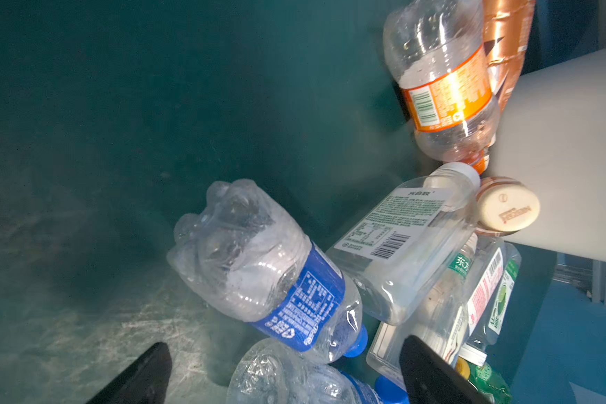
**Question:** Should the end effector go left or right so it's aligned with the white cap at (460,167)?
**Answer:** Right, as far as I can tell.

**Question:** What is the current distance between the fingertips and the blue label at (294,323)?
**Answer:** Looks like 0.020 m.

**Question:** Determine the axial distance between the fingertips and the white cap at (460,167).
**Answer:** Roughly 0.142 m ahead of the tips.

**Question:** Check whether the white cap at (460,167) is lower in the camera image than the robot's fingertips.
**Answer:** No.

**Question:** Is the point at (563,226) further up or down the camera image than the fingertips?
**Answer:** In the camera image, the point at (563,226) appears further up.

